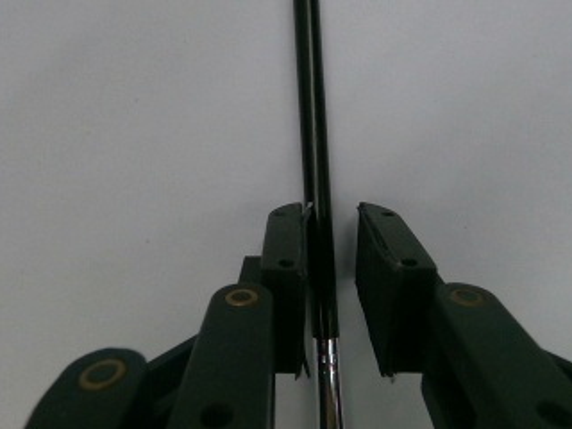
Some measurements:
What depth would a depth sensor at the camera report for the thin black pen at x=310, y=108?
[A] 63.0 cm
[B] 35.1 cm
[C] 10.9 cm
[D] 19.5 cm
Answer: [C] 10.9 cm
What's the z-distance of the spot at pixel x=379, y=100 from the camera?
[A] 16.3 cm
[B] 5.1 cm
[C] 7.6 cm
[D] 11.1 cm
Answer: [D] 11.1 cm
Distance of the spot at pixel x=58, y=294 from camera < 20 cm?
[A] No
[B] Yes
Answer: [B] Yes
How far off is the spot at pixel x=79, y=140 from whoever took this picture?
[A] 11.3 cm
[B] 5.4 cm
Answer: [A] 11.3 cm
